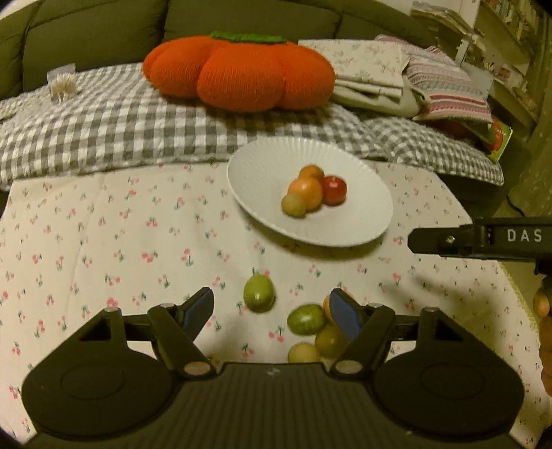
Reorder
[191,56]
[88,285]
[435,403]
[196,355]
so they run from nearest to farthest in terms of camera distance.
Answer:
[435,403], [196,355], [88,285], [191,56]

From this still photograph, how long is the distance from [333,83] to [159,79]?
29.1 centimetres

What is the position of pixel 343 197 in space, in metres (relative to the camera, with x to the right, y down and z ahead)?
(0.091, -0.045, 0.322)

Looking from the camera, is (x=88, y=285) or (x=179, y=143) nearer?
(x=88, y=285)

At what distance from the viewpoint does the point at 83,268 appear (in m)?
0.214

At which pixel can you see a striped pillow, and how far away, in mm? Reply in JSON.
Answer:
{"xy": [448, 90], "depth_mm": 501}

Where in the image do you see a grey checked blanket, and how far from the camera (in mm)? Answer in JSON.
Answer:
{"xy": [103, 127], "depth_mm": 302}

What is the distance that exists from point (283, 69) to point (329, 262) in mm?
290

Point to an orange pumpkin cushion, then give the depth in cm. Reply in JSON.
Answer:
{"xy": [238, 69], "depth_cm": 30.5}

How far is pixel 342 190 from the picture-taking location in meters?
0.316

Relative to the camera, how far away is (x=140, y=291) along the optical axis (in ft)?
0.705

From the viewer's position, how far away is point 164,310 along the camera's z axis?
0.096 m

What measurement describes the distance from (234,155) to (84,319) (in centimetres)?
25.7

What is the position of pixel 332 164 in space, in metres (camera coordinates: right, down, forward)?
(0.089, -0.101, 0.369)

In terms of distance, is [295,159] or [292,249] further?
[295,159]

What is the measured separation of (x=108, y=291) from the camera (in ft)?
0.676

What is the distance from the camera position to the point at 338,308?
128 mm

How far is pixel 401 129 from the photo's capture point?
0.508 metres

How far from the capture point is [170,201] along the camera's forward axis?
293mm

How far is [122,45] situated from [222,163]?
25.76 inches

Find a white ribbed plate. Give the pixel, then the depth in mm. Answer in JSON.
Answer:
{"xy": [269, 165], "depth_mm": 347}
